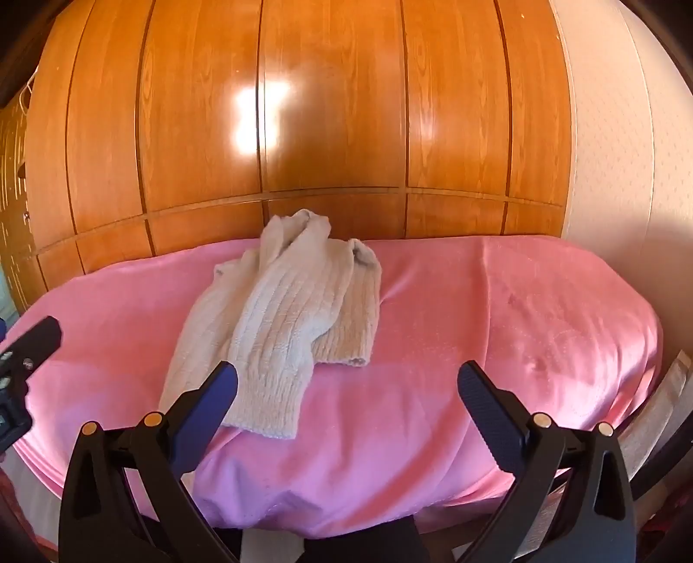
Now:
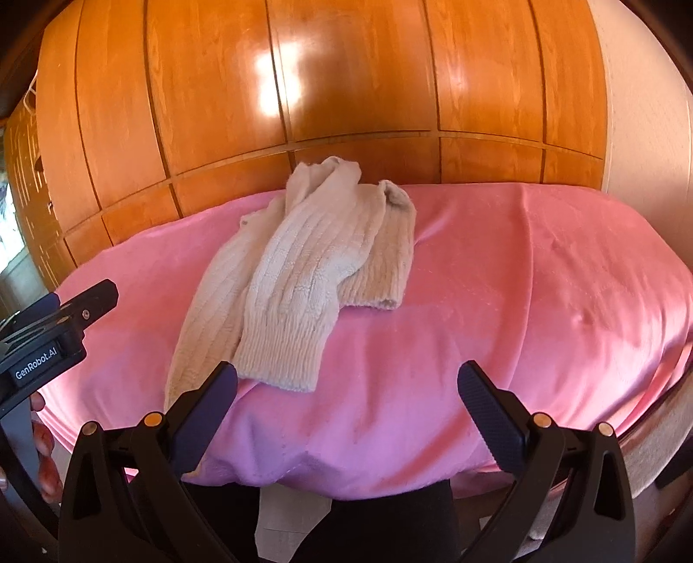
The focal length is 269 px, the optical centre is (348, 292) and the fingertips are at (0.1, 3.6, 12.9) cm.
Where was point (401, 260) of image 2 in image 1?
[369, 320]
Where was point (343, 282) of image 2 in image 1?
[316, 340]
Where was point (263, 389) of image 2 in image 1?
[247, 437]
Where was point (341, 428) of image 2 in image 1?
[318, 471]
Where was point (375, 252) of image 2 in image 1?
[344, 312]
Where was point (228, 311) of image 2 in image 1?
[210, 363]
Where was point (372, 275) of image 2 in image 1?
[342, 334]
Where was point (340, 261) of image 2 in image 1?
[313, 322]
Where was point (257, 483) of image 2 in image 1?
[240, 525]
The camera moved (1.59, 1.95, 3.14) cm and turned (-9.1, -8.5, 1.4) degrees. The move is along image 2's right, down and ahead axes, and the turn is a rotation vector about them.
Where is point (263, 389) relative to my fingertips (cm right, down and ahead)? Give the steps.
In image 1: (247, 437)
Lens distortion: too large to triangulate
Estimated depth: about 22.6 cm
Right of the camera: about -7.8 cm
Down from the camera: about 8.9 cm
From the fingertips = (right, down, depth) - fingertips = (-7.8, 8.9, 22.6) - (0.1, 3.6, 12.9) = (-7.9, 5.3, 9.7) cm
Between the fingers? no
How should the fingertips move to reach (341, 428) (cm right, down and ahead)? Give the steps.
In image 1: (318, 471)
Lens distortion: too large to triangulate
Estimated depth: about 20.9 cm
Right of the camera: about -0.6 cm
Down from the camera: about 11.6 cm
From the fingertips = (right, down, depth) - fingertips = (-0.6, 11.6, 20.9) - (0.1, 3.6, 12.9) = (-0.7, 8.0, 8.0) cm
Between the fingers? no
